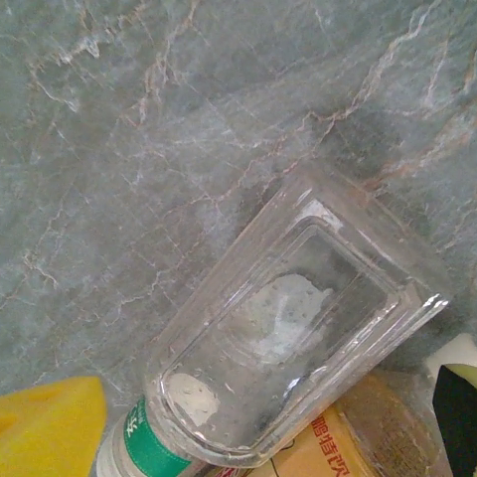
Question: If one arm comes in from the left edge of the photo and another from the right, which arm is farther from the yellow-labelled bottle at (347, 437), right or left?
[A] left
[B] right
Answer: A

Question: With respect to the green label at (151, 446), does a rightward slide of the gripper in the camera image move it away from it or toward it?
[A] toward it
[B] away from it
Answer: B

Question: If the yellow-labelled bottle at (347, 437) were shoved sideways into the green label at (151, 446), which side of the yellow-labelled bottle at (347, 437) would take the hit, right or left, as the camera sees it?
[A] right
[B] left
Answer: B

